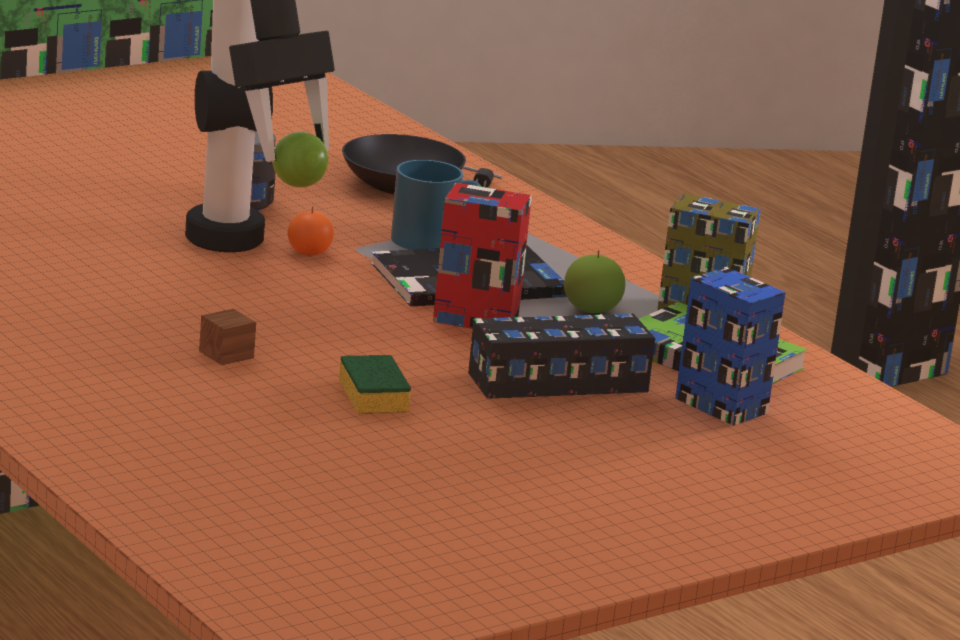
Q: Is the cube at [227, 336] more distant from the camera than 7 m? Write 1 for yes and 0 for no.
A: 0
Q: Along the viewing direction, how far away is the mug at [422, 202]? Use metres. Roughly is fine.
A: roughly 4.0 m
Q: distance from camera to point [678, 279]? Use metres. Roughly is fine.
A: roughly 3.8 m
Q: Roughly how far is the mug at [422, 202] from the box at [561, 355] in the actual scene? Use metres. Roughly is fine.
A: roughly 0.5 m
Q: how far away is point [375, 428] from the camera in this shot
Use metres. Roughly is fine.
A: roughly 3.4 m
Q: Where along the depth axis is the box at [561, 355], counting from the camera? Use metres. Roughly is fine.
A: roughly 3.6 m
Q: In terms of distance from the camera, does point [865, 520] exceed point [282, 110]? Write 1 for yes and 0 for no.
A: 0
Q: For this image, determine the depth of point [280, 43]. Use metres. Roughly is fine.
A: roughly 3.5 m
